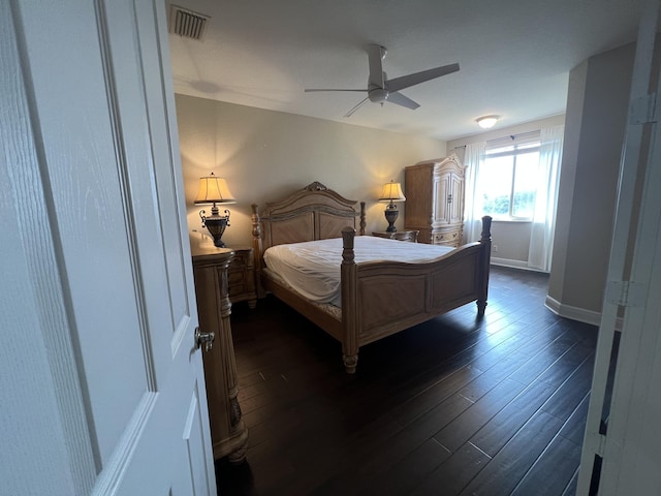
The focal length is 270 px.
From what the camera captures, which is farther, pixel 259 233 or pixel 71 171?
pixel 259 233

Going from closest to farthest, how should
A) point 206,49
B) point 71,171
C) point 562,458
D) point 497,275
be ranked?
point 71,171, point 562,458, point 206,49, point 497,275

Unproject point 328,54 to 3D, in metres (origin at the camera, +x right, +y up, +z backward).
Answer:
(-0.01, 1.67, -2.31)

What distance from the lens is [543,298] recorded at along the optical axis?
338cm

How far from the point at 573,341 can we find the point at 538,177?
3161 millimetres

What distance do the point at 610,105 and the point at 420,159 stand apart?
3052 mm

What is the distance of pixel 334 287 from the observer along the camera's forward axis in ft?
6.86

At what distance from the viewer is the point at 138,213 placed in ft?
1.56

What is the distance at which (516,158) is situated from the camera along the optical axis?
15.7 feet

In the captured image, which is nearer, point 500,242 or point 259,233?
point 259,233

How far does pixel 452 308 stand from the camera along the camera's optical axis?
2.62 m

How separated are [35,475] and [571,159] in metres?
3.86

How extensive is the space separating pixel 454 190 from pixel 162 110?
519 cm

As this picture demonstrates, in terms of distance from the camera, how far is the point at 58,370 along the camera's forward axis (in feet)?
0.88

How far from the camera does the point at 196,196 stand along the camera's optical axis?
316 cm

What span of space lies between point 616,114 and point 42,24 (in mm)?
3717

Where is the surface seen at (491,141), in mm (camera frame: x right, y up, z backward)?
(3004, 2000, -4996)

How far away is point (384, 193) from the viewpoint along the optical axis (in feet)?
15.4

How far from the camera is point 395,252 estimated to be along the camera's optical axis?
285cm

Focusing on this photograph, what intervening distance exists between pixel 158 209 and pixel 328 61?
8.10 ft

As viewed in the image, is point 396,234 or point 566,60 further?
point 396,234

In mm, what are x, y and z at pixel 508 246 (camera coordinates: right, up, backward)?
(3320, 29, -4977)

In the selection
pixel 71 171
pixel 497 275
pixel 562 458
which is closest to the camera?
pixel 71 171
